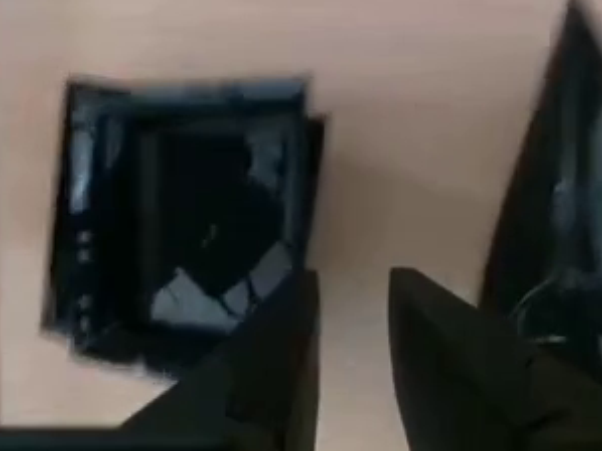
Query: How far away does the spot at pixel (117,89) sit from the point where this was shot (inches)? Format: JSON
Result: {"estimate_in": 5.8}
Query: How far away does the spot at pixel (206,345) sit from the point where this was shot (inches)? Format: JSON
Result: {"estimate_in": 6.0}
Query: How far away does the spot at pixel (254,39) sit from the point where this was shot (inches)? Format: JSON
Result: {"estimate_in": 5.9}
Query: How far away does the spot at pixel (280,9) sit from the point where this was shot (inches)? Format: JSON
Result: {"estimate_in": 5.8}
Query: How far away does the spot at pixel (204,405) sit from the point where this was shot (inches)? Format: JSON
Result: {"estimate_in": 2.5}
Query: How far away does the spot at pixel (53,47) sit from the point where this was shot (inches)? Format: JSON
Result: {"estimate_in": 6.6}
